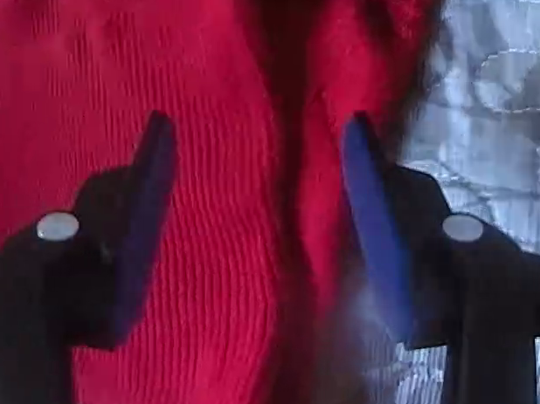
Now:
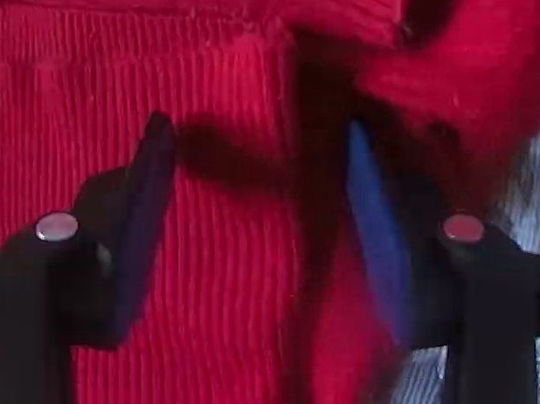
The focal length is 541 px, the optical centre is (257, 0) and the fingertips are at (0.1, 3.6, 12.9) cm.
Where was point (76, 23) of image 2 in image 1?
out of view
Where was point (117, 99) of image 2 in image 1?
[145, 38]
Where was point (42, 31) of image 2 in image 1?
[90, 5]
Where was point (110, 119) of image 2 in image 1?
[142, 53]
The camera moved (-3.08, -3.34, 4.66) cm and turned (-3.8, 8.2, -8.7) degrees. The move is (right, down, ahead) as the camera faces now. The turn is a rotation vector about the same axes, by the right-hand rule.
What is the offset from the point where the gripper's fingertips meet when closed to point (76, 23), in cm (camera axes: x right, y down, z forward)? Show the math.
Same point in image 1: out of view, so can't triangulate
Depth ≈ 14.7 cm
Right of the camera ≈ -5.1 cm
Down from the camera ≈ 0.7 cm
From the fingertips = (right, down, depth) − fingertips = (-5.1, 0.7, 14.7) − (0.1, 3.6, 12.9) = (-5.2, -2.9, 1.8) cm
Would the fingertips close on that exact spot? no
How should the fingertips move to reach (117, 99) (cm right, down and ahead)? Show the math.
Same point in image 1: (145, 38)
Lens distortion: small
Corrected for the turn = (145, 38) rotated by (3.8, -8.2, 8.7) degrees = (60, -21)
Parallax in y = -21 − 99 = -120 px
Pixels from centre = -21 − 0 = -21 px
Depth = (focal length × move down − pixels from centre × move ahead) ÷ parallax = (541 × (-3.34) − (-21) × 4.66) ÷ (-120) = (-1806.94 − (-97.86)) ÷ (-120) = -1709.08 ÷ (-120) = 14.2 cm
Right of the camera ≈ -3.8 cm
Down from the camera ≈ 2.7 cm
From the fingertips = (right, down, depth) − fingertips = (-3.8, 2.7, 14.2) − (0.1, 3.6, 12.9) = (-3.9, -0.9, 1.3) cm
Would the fingertips close on that exact spot? maybe
